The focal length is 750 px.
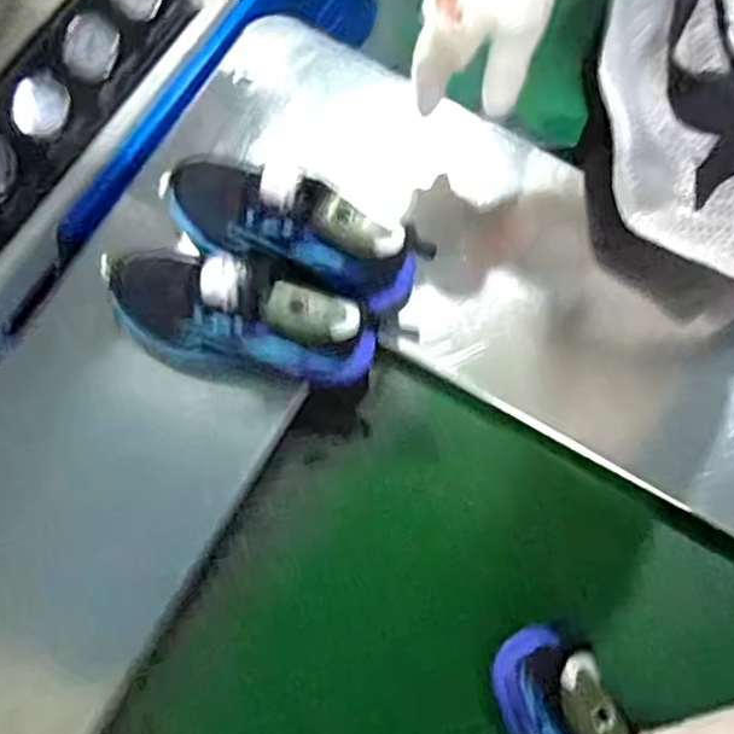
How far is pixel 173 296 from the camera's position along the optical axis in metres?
0.615

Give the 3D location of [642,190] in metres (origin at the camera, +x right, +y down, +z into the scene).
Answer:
(0.228, -0.146, 0.618)

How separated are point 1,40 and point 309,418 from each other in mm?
446

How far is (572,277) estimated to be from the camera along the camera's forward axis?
78.4cm

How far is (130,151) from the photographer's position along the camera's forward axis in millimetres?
815

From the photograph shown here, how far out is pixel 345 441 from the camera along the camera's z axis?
2.176 ft

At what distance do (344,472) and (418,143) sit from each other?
0.368 m

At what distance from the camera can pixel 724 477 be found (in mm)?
628

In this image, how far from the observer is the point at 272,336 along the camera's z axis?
1.938 ft

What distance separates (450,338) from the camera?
65.0cm

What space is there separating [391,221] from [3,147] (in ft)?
1.302

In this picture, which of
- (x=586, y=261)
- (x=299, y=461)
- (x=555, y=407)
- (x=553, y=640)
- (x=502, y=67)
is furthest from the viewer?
(x=555, y=407)

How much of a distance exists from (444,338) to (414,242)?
10.8 cm

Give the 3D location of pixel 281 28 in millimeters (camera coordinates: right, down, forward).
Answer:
(-82, -327, 722)

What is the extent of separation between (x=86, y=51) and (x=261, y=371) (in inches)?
15.25

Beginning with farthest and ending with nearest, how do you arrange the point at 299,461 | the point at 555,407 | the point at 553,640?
the point at 555,407 → the point at 299,461 → the point at 553,640

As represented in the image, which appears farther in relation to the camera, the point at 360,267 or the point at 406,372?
the point at 406,372

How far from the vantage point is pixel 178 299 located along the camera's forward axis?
2.016 ft

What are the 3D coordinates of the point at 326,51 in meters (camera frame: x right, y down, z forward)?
(-0.040, -0.313, 0.742)

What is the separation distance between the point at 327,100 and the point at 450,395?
330 millimetres

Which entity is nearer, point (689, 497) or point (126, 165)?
point (689, 497)

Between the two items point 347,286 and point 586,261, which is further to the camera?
point 586,261

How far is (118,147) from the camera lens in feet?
2.618
